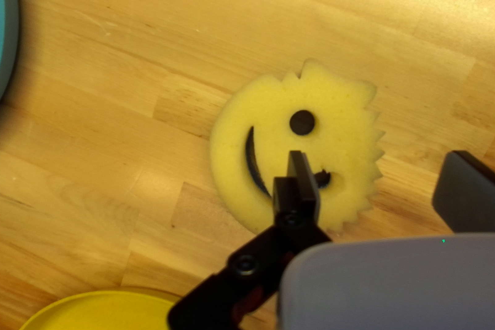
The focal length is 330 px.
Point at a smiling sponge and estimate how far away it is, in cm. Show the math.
Location: (255, 134)
Endpoints: (210, 147), (376, 144)
Apparent span = sqrt((376 - 210)^2 + (147 - 144)^2) = 166 px
Actual span ≈ 11.1 cm
Depth = focal length * actual span / apparent span = 330 * 11.1 / 166 = 22.1 cm
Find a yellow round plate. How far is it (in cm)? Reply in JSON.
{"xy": [130, 310], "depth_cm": 27.3}
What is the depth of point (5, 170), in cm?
26.8
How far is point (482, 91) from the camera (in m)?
0.200
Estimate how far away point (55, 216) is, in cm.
26.9
